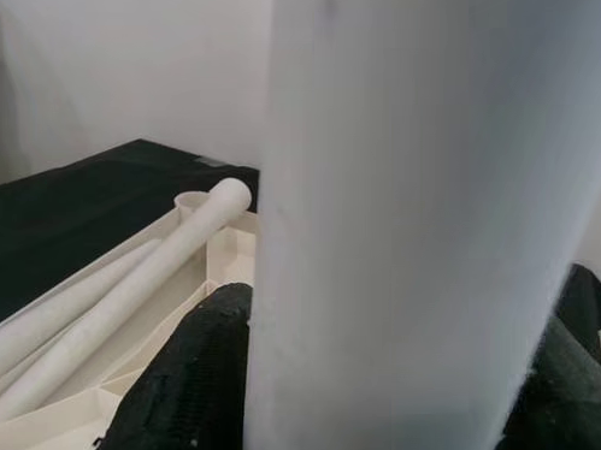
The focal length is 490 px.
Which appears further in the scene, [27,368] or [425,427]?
[27,368]

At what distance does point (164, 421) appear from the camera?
0.201 ft

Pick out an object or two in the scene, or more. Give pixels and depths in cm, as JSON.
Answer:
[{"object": "leg", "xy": [410, 190], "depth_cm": 5.0}]

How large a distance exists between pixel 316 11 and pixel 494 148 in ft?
0.072

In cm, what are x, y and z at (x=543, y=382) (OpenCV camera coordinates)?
(3.2, 2.1, 6.3)

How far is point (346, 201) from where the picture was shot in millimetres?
53

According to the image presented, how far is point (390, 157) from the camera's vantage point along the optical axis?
0.162ft

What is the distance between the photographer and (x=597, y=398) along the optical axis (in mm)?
60

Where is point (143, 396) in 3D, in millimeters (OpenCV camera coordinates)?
(-21, 23, 65)

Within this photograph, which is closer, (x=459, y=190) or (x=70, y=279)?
(x=459, y=190)

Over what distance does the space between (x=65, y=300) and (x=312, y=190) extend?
1.569 feet

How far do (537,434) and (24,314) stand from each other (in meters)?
0.472

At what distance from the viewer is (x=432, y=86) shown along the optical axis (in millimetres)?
46

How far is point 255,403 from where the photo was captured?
0.061 metres

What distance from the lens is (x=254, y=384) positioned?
0.061 meters

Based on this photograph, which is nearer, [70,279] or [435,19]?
[435,19]

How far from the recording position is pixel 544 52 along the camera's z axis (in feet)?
0.146
